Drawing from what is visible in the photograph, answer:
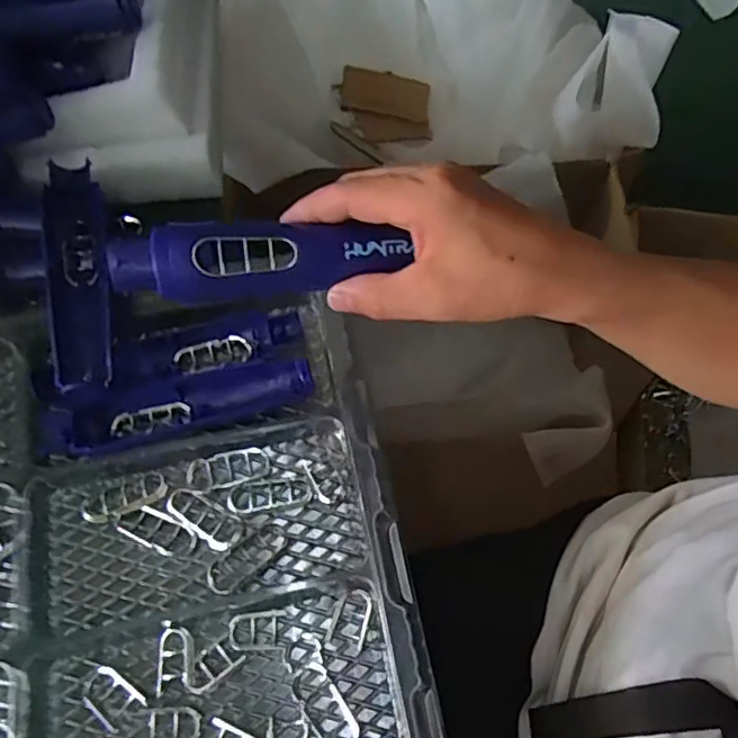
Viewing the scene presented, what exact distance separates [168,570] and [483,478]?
59.7 cm

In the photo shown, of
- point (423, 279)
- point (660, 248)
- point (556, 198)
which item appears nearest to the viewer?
point (423, 279)

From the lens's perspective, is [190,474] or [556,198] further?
[556,198]

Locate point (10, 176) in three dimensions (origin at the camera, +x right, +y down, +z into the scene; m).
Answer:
(-0.249, -0.133, 0.487)

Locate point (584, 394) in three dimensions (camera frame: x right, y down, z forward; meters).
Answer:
(0.315, 0.038, 0.888)

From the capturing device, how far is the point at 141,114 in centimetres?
49.4

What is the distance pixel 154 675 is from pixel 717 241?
1.092m

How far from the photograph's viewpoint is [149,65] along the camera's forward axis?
49.5 centimetres

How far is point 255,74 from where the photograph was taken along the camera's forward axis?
96.8 centimetres

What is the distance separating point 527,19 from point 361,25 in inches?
10.78

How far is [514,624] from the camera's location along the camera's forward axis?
1.478 ft

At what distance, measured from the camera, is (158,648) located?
14.28 inches

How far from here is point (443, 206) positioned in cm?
30.5

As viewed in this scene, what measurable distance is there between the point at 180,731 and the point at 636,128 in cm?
100.5

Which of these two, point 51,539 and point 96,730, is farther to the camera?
point 51,539

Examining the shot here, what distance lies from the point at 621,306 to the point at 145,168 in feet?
1.233

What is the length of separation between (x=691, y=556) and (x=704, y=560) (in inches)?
0.55

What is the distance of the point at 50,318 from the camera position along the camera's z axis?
0.438 m

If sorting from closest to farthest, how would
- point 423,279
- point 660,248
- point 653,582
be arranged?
1. point 423,279
2. point 653,582
3. point 660,248

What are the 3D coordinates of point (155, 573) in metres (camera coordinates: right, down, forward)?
(-0.129, 0.126, 0.391)

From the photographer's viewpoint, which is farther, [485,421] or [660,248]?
[660,248]

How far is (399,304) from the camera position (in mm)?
329

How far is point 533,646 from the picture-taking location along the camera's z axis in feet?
1.473
